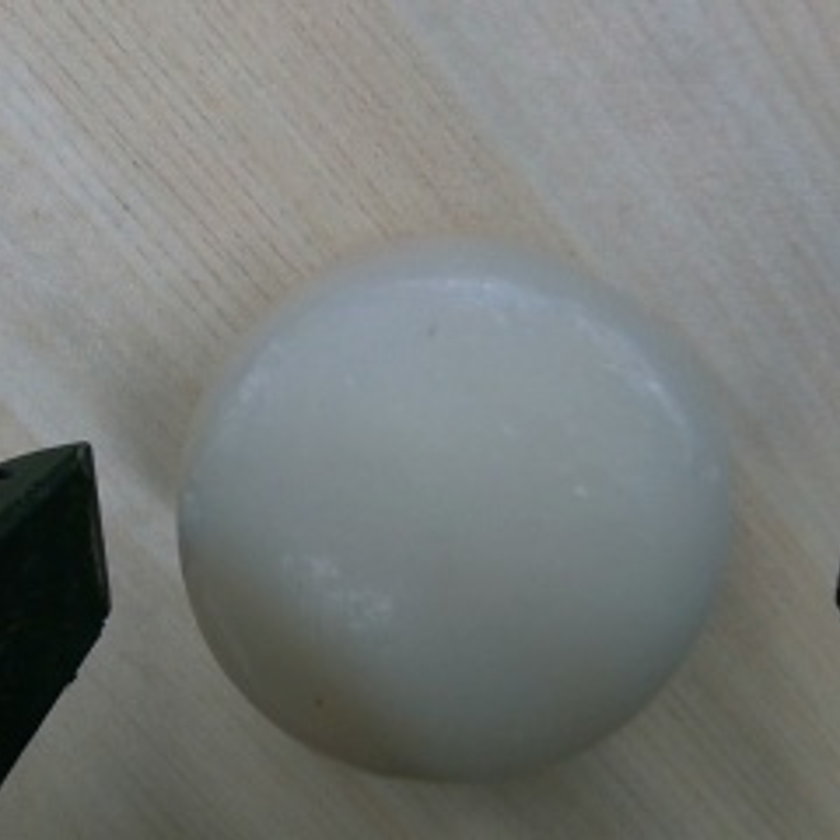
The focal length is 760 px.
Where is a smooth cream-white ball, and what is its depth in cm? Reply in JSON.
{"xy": [453, 495], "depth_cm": 8.5}
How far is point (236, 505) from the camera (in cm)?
8.6
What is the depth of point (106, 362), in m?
0.117
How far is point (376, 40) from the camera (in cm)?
11.0
